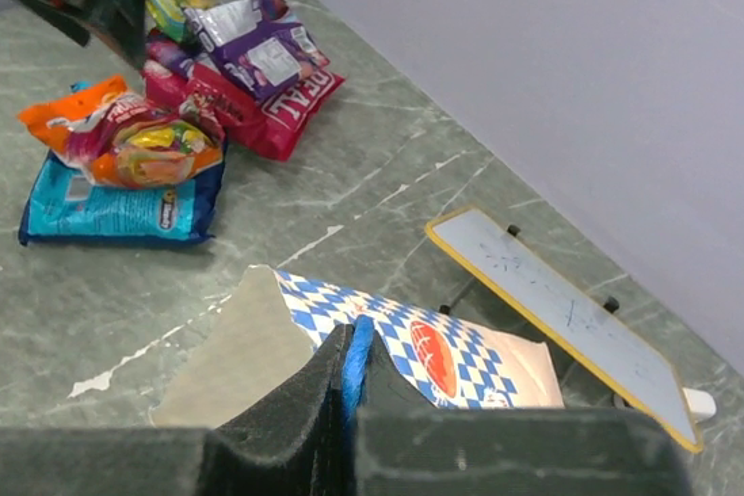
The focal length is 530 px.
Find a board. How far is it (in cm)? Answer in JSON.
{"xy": [485, 250], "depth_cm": 52.9}
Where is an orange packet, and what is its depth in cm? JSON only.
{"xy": [103, 130], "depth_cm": 50.4}
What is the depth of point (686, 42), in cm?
53.3
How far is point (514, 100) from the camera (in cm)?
70.5
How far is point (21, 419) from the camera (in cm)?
43.9
